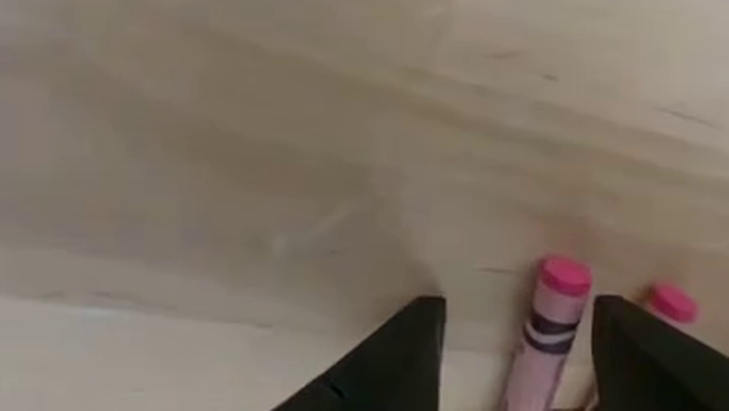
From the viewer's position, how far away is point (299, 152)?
3.67 inches

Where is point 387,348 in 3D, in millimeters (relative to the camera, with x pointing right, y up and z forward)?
(3, -18, 83)

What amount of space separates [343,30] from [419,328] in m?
0.041

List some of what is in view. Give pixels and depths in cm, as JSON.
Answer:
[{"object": "pink crayon", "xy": [528, 394], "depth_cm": 11.2}]

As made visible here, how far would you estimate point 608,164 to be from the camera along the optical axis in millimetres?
97

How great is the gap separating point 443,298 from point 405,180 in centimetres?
2.2

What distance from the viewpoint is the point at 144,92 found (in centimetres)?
8.9

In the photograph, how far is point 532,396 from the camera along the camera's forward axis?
0.112 metres

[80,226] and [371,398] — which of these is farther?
[80,226]

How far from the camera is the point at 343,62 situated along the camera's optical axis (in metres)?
0.088

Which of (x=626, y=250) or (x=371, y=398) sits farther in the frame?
(x=626, y=250)

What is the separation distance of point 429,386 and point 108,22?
0.062 m

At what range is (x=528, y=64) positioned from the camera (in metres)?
0.089

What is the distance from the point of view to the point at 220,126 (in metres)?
0.091

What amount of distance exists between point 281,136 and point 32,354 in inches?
2.04

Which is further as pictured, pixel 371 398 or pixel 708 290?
pixel 708 290

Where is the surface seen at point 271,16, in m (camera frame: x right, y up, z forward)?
(-0.011, 0.024, 0.085)

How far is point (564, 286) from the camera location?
0.333 feet
